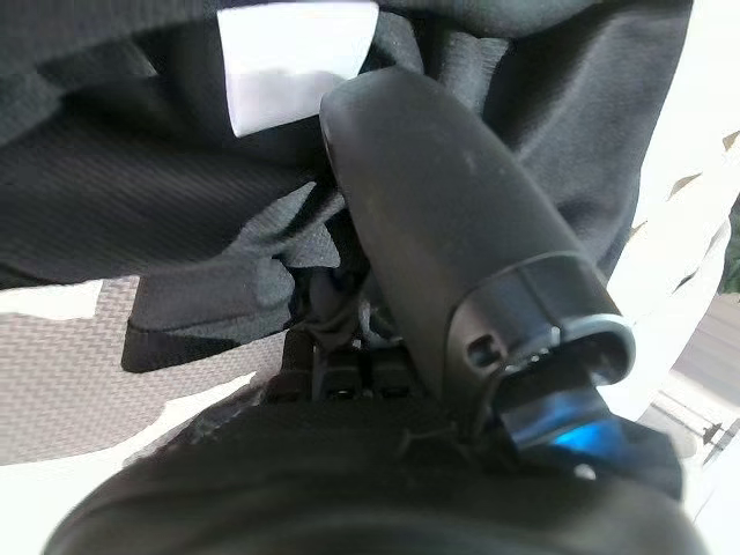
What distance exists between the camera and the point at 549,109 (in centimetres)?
11.5

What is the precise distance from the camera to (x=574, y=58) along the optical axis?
0.109 m

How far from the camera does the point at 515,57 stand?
4.54 inches

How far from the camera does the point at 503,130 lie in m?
0.119

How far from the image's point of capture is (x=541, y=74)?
0.369 feet

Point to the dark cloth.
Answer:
(149, 174)

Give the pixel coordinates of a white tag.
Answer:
[294, 58]

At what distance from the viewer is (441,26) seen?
0.334 feet
